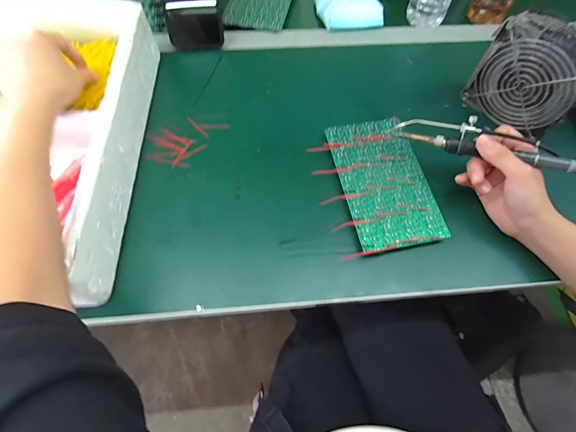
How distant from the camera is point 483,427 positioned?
15.29 inches

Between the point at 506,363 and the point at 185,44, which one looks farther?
the point at 506,363

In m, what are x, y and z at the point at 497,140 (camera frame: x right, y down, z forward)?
(0.221, -0.080, 0.340)

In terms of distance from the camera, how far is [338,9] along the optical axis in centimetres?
51.6

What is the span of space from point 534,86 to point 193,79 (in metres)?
0.447

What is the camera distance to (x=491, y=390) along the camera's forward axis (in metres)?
0.988

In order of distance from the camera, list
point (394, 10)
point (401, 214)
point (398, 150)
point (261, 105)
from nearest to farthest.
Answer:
point (401, 214), point (398, 150), point (261, 105), point (394, 10)

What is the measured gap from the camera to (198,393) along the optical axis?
0.981 m

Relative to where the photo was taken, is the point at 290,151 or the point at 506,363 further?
the point at 506,363

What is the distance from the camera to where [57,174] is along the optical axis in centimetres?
38.1

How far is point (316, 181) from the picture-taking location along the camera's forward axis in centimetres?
38.8

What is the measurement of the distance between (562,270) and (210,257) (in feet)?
1.246

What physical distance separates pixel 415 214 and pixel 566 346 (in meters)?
0.925

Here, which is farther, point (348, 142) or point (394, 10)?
point (394, 10)

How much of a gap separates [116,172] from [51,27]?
28.9 centimetres

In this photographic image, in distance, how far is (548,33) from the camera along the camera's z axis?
1.151 feet

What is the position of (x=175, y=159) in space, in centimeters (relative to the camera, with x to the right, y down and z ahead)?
(-14.1, -7.1, 41.8)

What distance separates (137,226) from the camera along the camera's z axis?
37.9cm

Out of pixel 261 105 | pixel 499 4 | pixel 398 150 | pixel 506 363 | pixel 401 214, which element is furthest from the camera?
pixel 506 363

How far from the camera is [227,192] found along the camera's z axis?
0.397 meters

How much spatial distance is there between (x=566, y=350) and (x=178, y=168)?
1.153m

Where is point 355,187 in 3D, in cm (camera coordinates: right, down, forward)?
(8.0, -3.4, 38.9)

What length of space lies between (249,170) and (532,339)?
104.8 cm
